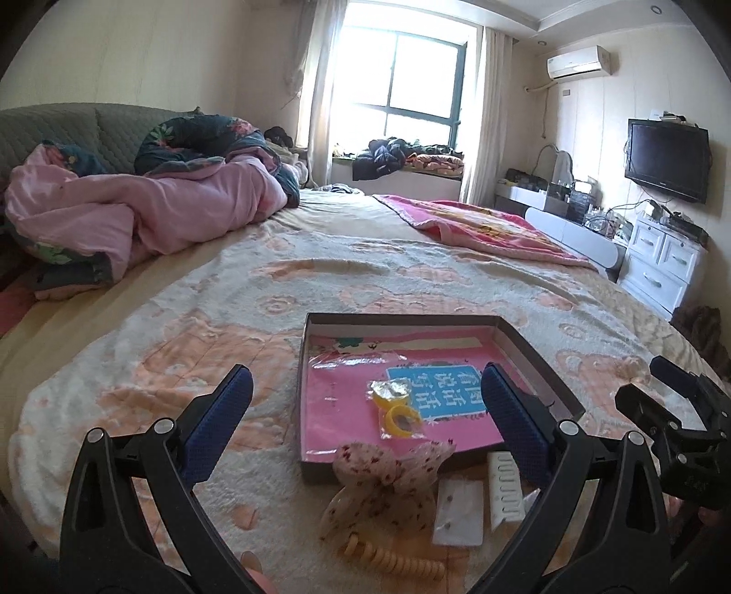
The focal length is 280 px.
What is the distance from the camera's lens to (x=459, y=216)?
1.331 metres

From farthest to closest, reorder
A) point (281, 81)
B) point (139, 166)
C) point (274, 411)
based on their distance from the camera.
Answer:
point (281, 81) > point (139, 166) > point (274, 411)

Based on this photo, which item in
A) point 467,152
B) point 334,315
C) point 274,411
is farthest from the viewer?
point 467,152

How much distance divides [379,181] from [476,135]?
1.172m

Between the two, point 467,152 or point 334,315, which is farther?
point 467,152

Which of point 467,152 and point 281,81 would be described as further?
point 467,152

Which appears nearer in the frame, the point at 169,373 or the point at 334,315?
the point at 169,373

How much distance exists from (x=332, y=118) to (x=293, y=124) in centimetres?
39.6

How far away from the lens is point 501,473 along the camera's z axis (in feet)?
0.561

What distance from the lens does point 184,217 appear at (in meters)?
0.586

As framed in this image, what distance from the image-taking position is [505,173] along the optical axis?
2697 mm

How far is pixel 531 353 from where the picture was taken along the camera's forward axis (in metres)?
0.336

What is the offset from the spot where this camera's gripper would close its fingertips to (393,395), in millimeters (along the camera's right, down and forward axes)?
(30, 72, 146)

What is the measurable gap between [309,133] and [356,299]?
2.387 m

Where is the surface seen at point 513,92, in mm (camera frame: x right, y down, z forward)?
(1670, -2242, 2246)

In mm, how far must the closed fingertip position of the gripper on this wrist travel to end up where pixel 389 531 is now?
146

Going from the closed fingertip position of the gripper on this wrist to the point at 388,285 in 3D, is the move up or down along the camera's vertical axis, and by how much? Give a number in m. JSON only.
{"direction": "up", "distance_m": 0.046}

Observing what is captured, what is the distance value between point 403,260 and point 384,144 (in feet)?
8.168

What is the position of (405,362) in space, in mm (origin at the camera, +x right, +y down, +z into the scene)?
(52, 90, 350)

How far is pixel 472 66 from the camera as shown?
2299mm

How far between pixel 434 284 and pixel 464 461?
1.396ft

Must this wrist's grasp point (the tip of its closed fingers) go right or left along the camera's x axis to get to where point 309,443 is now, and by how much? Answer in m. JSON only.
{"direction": "left", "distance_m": 0.050}

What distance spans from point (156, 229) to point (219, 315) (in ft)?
1.167

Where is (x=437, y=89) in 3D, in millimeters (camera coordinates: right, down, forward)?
(924, -2552, 2806)

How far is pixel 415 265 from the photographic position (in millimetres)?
671

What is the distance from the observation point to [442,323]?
40.5 cm

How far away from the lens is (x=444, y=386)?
0.308 meters
